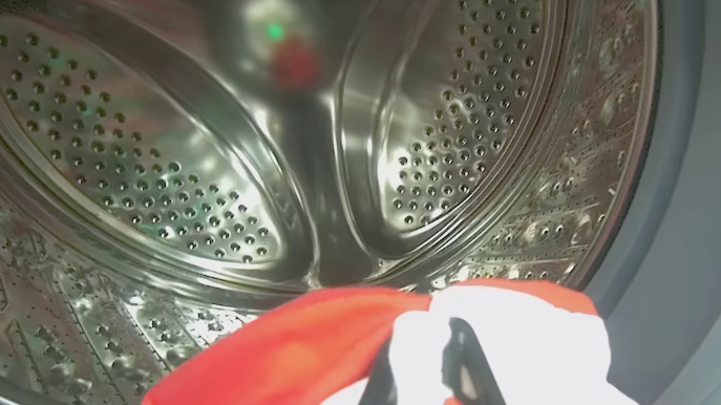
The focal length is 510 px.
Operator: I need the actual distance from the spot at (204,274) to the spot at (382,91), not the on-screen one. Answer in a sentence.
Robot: The direct distance between the spot at (204,274) and the spot at (382,91) works out to 26.0 centimeters.
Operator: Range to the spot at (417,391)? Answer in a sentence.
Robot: The z-distance from the camera to the spot at (417,391) is 7.5 centimeters.
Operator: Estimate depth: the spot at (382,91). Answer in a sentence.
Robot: The distance from the camera to the spot at (382,91) is 46.3 centimeters.
